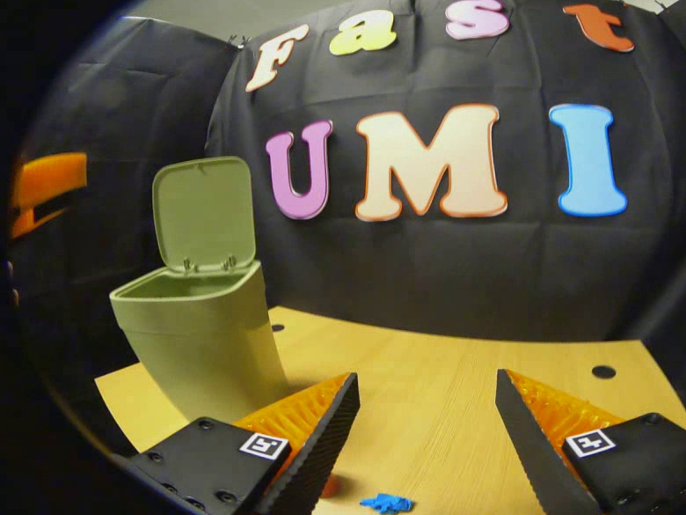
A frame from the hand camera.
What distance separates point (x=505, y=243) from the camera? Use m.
0.599

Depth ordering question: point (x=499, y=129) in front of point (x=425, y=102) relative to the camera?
yes

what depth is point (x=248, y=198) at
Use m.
0.513

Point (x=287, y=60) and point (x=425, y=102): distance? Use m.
0.700

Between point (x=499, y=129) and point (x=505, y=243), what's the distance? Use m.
0.334

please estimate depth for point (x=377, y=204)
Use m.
0.755

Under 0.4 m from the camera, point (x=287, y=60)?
no

